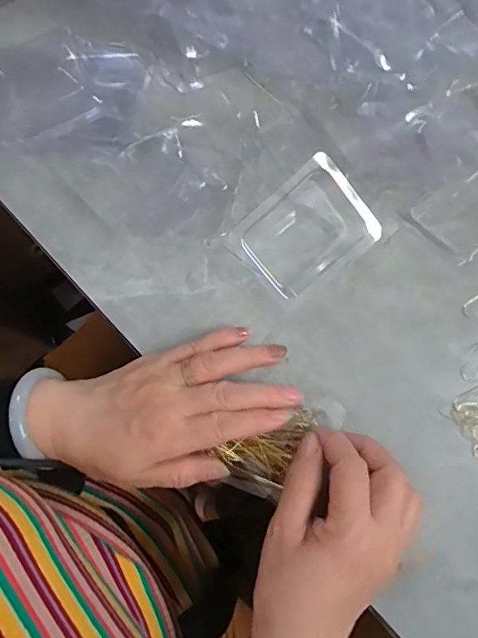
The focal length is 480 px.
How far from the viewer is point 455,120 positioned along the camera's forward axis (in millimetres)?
383

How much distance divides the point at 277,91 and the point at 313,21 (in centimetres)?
5.6

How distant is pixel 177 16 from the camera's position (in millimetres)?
381

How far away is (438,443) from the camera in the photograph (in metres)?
0.341

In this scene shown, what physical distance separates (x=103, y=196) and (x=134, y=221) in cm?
3.2

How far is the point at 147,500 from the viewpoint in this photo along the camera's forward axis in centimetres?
42.3

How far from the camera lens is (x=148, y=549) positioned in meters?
0.411

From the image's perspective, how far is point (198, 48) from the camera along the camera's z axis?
1.277 ft

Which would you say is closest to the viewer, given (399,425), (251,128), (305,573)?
(305,573)

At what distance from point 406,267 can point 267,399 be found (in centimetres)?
15.1

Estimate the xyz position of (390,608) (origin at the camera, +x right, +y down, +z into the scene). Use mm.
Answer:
(100, 192, 327)

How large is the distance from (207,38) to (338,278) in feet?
0.737

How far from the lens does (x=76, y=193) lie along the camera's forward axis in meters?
0.368

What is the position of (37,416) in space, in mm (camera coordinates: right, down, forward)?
(-133, 64, 319)

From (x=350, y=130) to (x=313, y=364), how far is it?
0.625 feet

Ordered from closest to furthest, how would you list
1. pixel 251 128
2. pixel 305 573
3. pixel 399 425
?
pixel 305 573, pixel 399 425, pixel 251 128

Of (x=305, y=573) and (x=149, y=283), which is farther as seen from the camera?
(x=149, y=283)

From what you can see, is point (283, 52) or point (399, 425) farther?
point (283, 52)

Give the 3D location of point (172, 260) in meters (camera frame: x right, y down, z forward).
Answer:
(-0.051, -0.044, 0.362)

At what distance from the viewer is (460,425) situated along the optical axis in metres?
0.343

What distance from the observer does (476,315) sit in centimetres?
35.7

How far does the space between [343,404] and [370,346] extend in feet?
0.153
